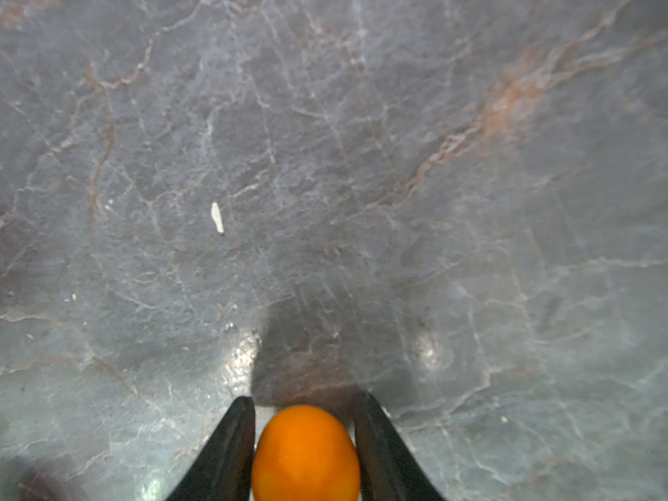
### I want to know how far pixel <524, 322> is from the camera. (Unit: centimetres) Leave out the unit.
9.0

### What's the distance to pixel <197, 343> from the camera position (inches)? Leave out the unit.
3.7

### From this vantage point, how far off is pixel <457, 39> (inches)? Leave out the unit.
2.9

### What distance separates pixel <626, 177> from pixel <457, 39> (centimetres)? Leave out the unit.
5.4

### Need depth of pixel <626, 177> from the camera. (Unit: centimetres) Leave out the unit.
8.0

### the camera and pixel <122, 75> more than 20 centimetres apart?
no

